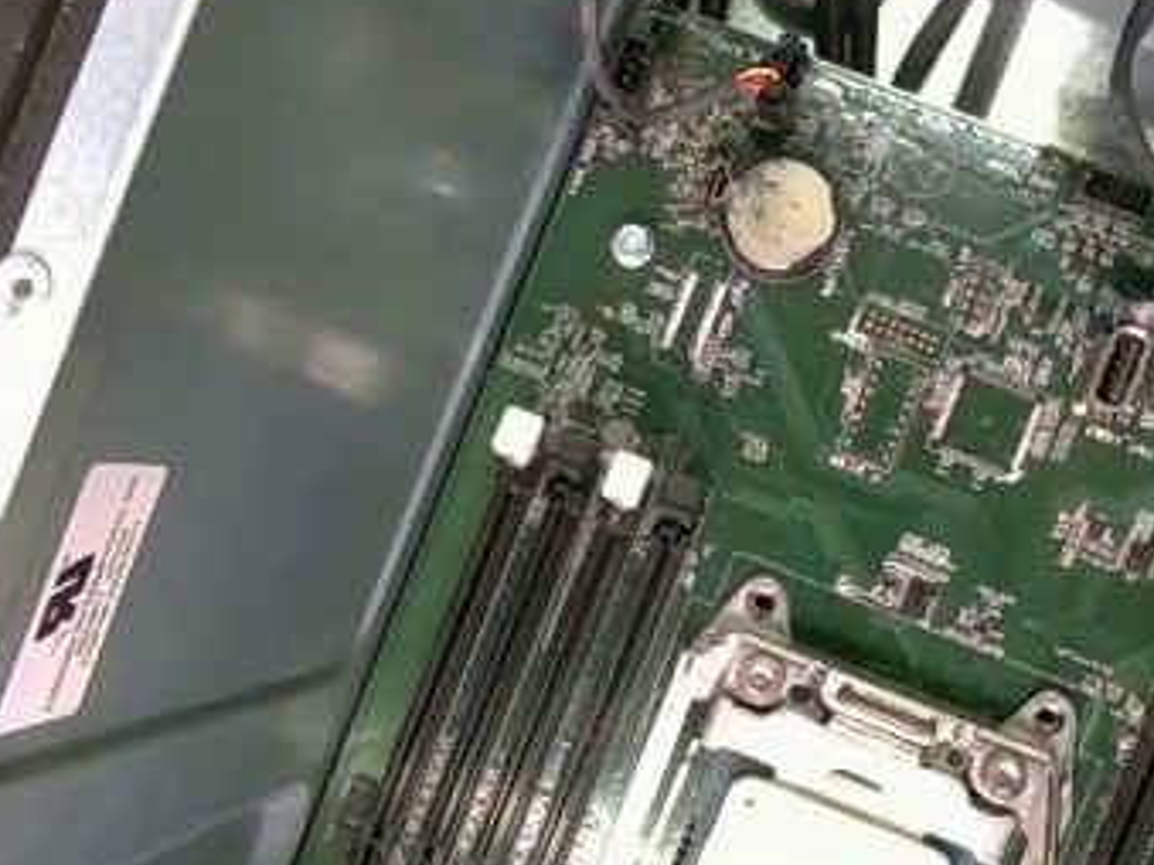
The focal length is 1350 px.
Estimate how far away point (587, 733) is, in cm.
24.5
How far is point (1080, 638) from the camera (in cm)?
24.3
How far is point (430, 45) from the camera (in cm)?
17.7
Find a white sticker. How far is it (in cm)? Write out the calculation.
Location: (69, 624)
Edge pixels: (31, 726), (131, 465)
Apparent span = sqrt((131 - 31)^2 + (726 - 465)^2) = 280 px
True span: about 3.0 cm
Depth = focal length * true span / apparent span = 1350 * 3.0 / 280 = 14.5 cm
